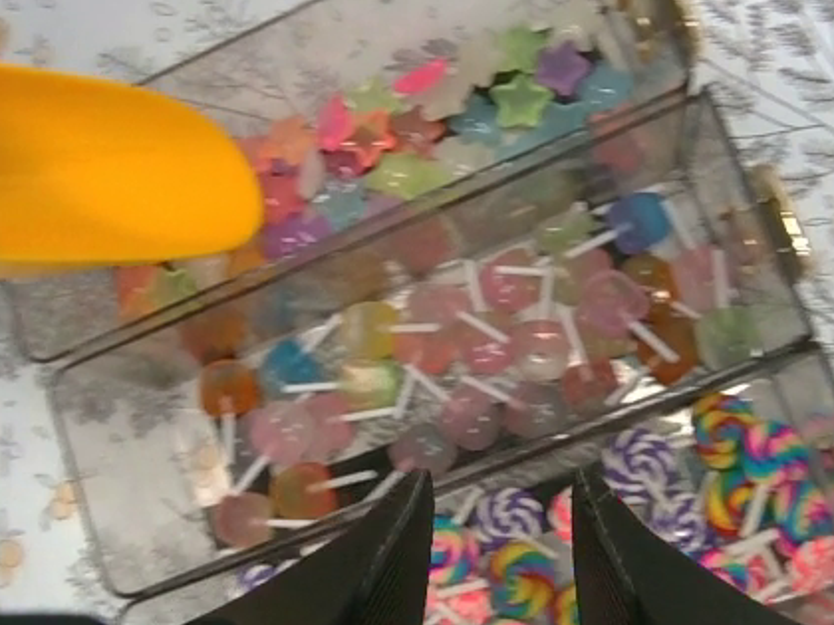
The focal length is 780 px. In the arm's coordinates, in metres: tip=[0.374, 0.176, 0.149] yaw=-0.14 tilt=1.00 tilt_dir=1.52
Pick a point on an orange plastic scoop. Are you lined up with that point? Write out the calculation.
Orange plastic scoop: at (10, 169)
Going straight down, the gripper lands at: (558, 482)
Offset right in the image ≈ -0.142 m
Offset up in the image ≈ 0.086 m
Image right, in the arm's axes = (cos(yaw), sin(yaw)) = (cos(-0.14), sin(-0.14)) = (0.990, -0.140)
Image up, in the arm's axes = (-sin(yaw), cos(yaw)) = (0.140, 0.990)
Move = offset right * image right + offset up * image up = -0.142 * (0.990, -0.140) + 0.086 * (0.140, 0.990) = (-0.129, 0.105) m
Target = tip + move = (0.374, 0.176) + (-0.129, 0.105) = (0.245, 0.281) m
Length of the move = sqrt((-0.129)^2 + 0.105^2) = 0.166 m
Lined up (within 0.02 m)? 0.166 >= 0.02, so no
